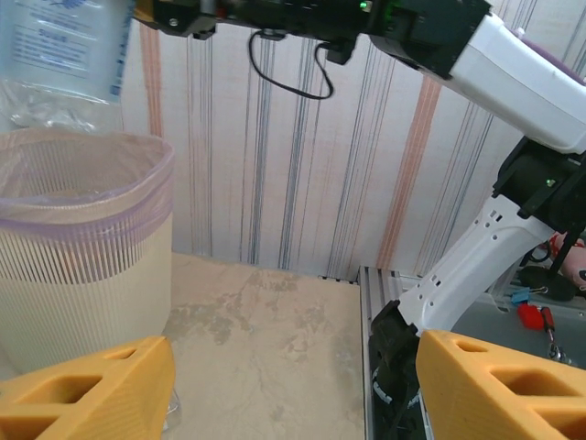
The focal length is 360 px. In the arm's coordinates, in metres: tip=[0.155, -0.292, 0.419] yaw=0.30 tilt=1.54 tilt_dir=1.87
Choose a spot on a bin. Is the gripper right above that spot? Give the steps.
Bin: pixel (82, 247)
Going straight down, the gripper lands: below the picture
Gap right in the picture ≈ -0.201 m
Gap up in the picture ≈ 0.235 m
Picture right, in the arm's axes = (cos(yaw), sin(yaw)) = (cos(0.30), sin(0.30)) = (0.955, 0.296)
Picture up, in the arm's axes = (-sin(yaw), cos(yaw)) = (-0.296, 0.955)
Move = gap right * picture right + gap up * picture up = -0.201 * (0.955, 0.296) + 0.235 * (-0.296, 0.955) = (-0.262, 0.165) m
Target = tip + move = (0.155, -0.292) + (-0.262, 0.165) = (-0.107, -0.127) m
Length of the move = sqrt((-0.262)^2 + 0.165^2) = 0.310 m
Lined up (within 0.02 m)? 0.310 >= 0.02, so no
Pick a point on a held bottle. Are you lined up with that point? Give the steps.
Held bottle: pixel (64, 46)
Going straight down, the gripper lands: below the picture
Gap right in the picture ≈ -0.149 m
Gap up in the picture ≈ 0.179 m
Picture right, in the arm's axes = (cos(yaw), sin(yaw)) = (cos(0.30), sin(0.30)) = (0.955, 0.296)
Picture up, in the arm's axes = (-sin(yaw), cos(yaw)) = (-0.296, 0.955)
Move = gap right * picture right + gap up * picture up = -0.149 * (0.955, 0.296) + 0.179 * (-0.296, 0.955) = (-0.195, 0.127) m
Target = tip + move = (0.155, -0.292) + (-0.195, 0.127) = (-0.040, -0.165) m
Length of the move = sqrt((-0.195)^2 + 0.127^2) = 0.233 m
Lined up (within 0.02 m)? 0.233 >= 0.02, so no
